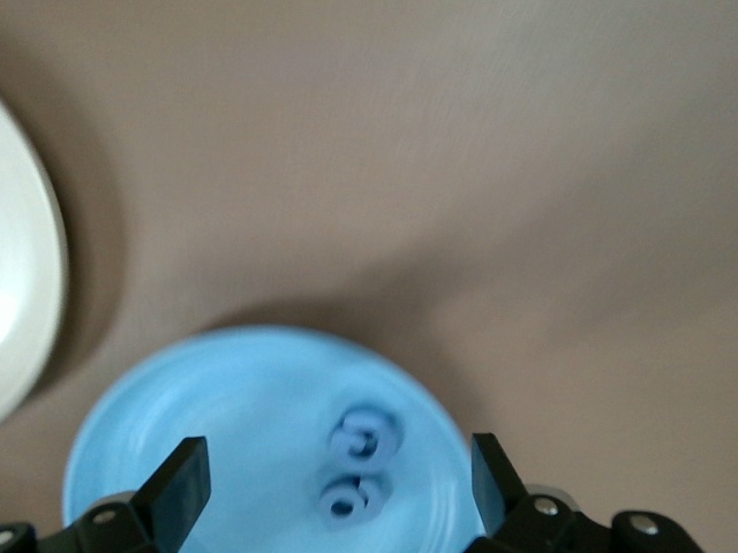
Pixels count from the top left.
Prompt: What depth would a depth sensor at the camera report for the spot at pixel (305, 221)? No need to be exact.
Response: 21 cm

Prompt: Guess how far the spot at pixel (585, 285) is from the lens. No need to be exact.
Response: 21 cm

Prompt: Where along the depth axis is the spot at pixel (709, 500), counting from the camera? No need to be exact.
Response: 23 cm

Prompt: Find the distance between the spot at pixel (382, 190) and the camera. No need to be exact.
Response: 20 cm

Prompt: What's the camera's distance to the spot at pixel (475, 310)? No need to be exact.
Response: 21 cm

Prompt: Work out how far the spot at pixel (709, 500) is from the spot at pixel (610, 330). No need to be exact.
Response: 11 cm

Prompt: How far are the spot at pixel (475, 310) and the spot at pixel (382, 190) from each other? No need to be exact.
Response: 7 cm

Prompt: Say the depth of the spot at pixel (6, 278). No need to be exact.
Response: 21 cm

